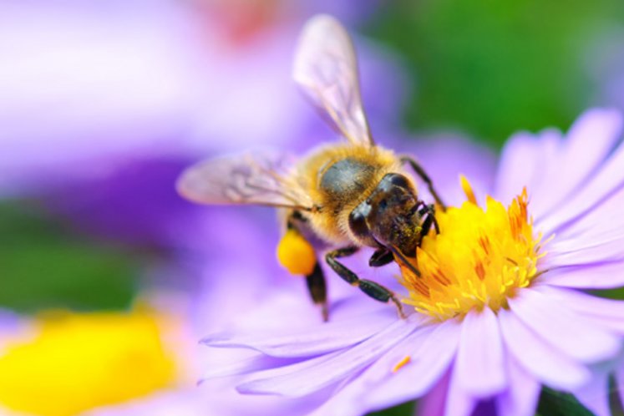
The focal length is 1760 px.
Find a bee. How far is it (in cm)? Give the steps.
Position in the image: (327, 178)
Opposite edges: (305, 25), (400, 313)
Size in the image = √((400 - 305)² + (313 - 25)²) = 303 px
Actual size ≈ 1.4 cm
Distance from the camera = focal length × actual size / size in the image = 1760 × 1.4 / 303 = 8.1 cm
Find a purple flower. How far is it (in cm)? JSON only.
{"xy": [509, 281], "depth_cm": 7.6}
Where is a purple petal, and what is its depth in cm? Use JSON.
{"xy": [307, 336], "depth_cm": 7.6}
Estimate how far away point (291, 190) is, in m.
0.08
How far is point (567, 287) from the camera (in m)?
0.07
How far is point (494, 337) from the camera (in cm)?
7.0
